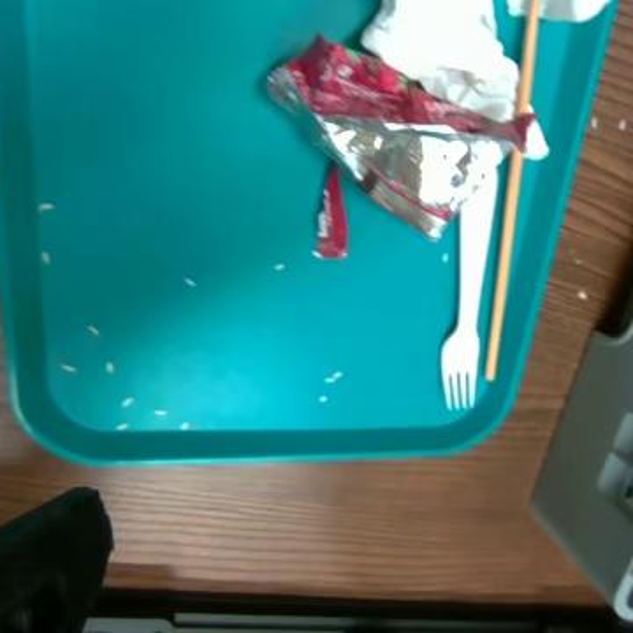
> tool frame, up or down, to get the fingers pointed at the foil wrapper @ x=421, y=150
Move up.
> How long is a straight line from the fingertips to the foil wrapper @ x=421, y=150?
About 9.2 inches from the foil wrapper @ x=421, y=150.
